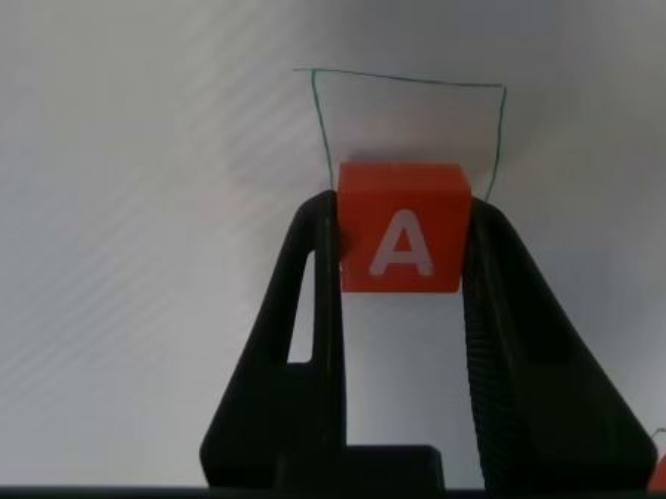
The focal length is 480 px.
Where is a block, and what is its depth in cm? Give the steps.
Location: (402, 201)
Edges: (339, 227), (467, 227)
Apparent size = 467 - 339 = 128 px
Physical size: about 2.9 cm
Distance from the camera = focal length * physical size / apparent size = 480 * 2.9 / 128 = 10.9 cm
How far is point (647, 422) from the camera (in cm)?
18.6
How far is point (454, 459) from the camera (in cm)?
19.7
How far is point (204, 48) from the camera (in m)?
0.115
